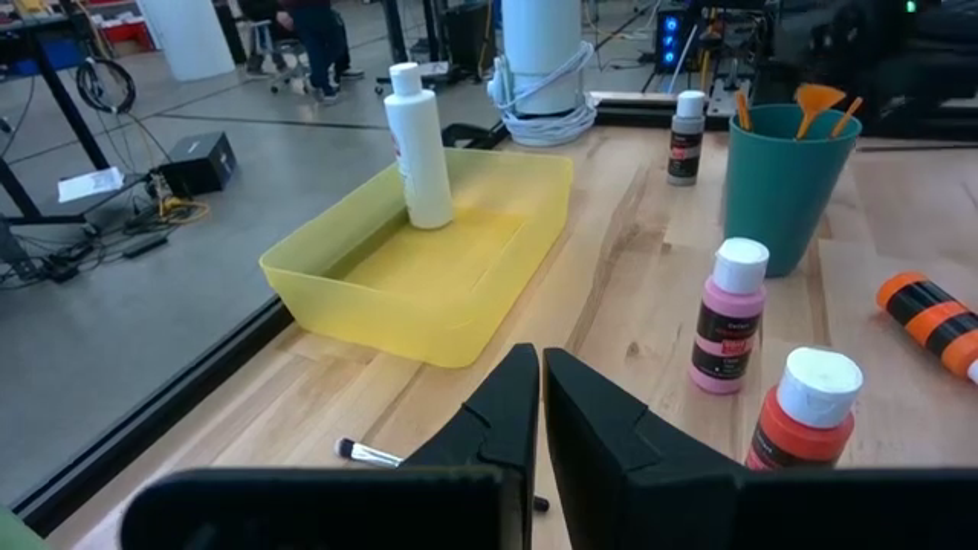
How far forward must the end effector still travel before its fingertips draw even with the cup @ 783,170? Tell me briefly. 264 mm more.
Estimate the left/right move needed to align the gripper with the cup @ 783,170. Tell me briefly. Probably 197 mm right.
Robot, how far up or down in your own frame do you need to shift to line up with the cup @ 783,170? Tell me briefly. A correction of 9 mm up.
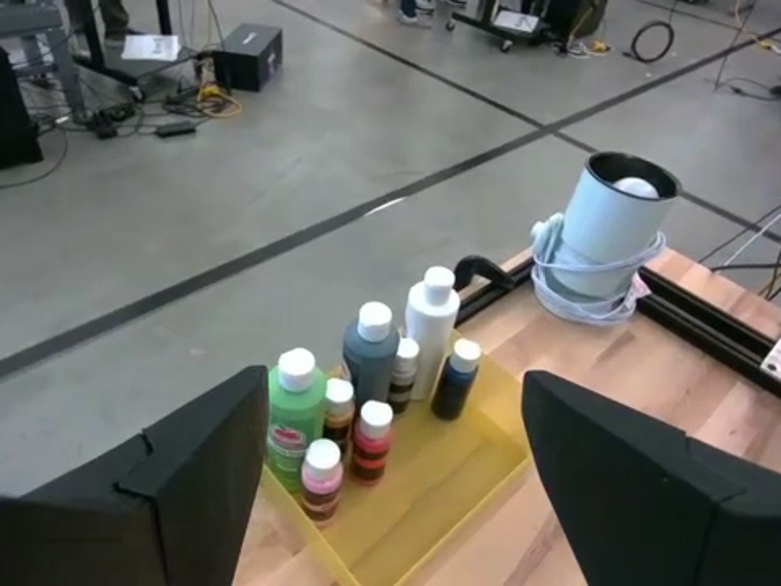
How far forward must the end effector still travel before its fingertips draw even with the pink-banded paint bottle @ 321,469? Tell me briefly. 241 mm more.
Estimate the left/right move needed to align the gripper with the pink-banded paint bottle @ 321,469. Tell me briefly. Probably 33 mm left.
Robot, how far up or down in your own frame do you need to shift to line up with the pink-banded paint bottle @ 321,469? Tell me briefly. A correction of 209 mm down.
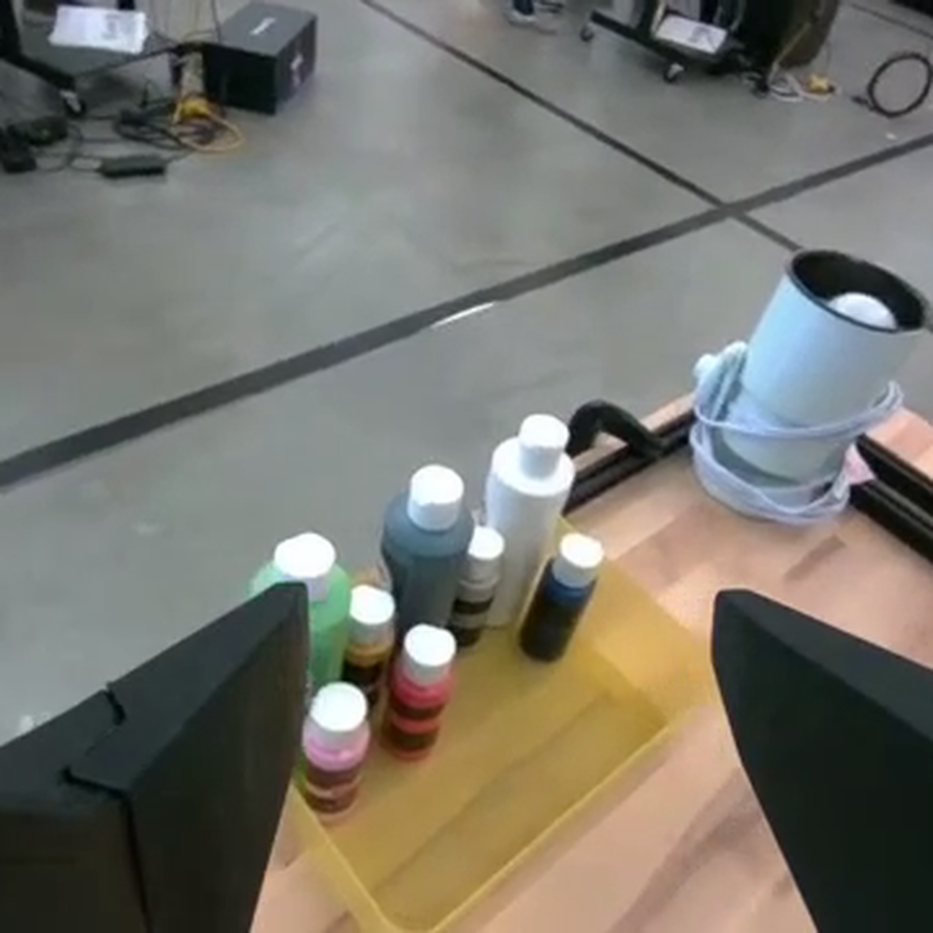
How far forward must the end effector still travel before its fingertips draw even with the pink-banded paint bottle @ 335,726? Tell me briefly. 239 mm more.
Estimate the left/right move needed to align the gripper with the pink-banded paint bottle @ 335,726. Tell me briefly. Probably 60 mm left.
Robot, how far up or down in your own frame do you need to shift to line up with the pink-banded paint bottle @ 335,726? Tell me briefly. A correction of 194 mm down.
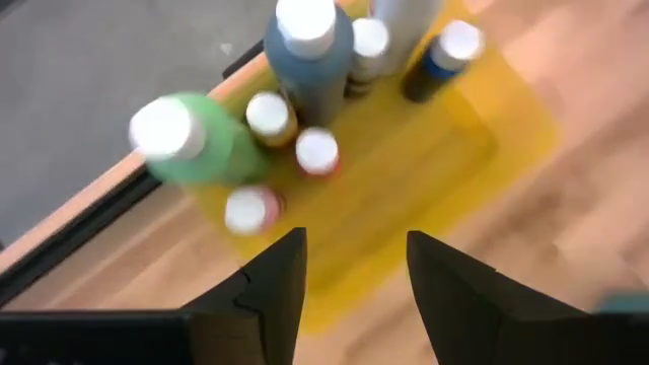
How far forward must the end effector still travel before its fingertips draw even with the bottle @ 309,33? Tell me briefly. 69 mm more.
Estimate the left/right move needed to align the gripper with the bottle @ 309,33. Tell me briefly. Probably 18 mm left.
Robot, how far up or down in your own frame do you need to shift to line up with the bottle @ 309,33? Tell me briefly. A correction of 70 mm up.
